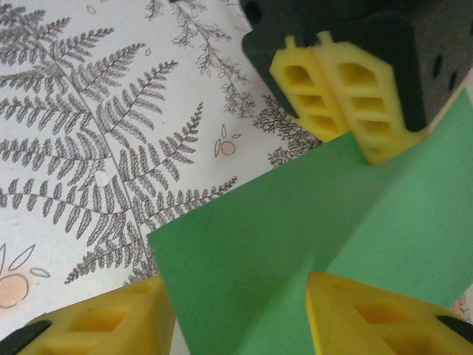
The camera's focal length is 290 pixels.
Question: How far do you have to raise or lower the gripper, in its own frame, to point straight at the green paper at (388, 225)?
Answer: up by 7 millimetres

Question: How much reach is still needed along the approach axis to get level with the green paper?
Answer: about 24 millimetres

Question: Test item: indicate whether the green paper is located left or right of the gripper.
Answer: right

